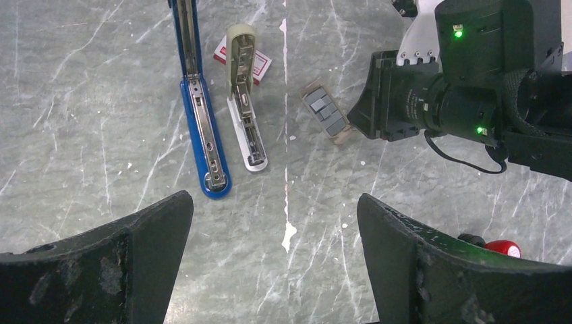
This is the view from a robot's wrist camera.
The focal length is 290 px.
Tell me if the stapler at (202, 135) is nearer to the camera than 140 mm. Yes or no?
No

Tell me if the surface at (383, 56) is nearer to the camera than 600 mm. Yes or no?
Yes

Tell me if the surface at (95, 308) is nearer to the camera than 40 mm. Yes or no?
No

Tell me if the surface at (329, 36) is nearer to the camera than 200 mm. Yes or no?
No

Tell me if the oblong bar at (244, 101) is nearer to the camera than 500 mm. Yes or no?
Yes

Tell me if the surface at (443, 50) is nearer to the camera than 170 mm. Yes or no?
No

